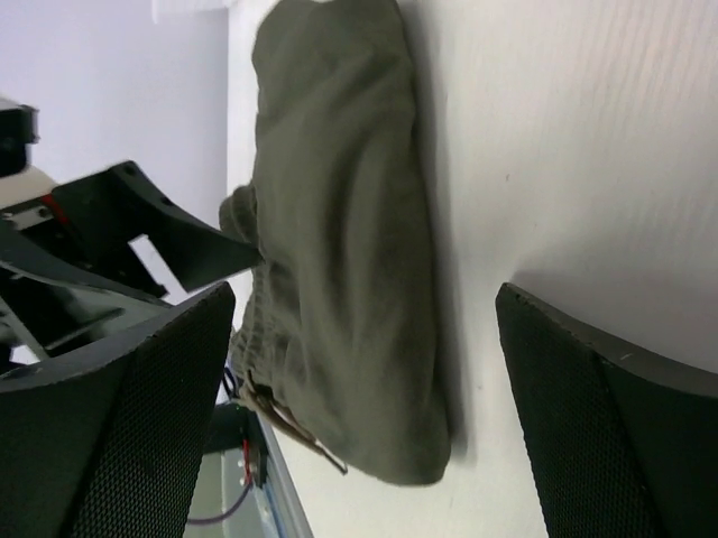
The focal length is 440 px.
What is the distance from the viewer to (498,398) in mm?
169

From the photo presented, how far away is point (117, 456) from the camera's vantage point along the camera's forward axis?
8.7 centimetres

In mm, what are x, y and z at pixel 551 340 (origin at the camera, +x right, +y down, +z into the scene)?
(48, 20, 110)

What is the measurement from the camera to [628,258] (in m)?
0.124

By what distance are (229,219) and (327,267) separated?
18.2 centimetres

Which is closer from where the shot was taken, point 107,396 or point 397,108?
point 107,396

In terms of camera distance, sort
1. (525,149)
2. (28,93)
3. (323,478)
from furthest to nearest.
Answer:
(28,93) → (323,478) → (525,149)

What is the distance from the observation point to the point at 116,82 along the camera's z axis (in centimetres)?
67.6

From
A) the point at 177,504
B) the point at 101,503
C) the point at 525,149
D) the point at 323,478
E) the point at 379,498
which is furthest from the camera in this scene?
the point at 323,478

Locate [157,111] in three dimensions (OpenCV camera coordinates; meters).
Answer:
(-0.334, -0.242, 0.708)

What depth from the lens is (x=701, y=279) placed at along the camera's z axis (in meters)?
0.108

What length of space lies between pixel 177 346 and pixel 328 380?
0.401 ft

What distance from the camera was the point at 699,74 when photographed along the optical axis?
0.351 ft

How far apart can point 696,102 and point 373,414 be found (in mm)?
160

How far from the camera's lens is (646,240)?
12.0 cm

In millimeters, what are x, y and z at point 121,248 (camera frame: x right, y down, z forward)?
(-165, -8, 297)

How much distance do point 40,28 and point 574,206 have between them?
0.782 meters

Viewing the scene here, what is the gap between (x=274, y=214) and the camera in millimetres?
259

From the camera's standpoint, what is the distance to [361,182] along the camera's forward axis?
19.3 centimetres

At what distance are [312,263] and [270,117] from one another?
0.301ft

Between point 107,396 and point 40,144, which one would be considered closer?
point 107,396

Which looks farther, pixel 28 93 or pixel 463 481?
pixel 28 93

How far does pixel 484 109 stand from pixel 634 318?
0.322 ft
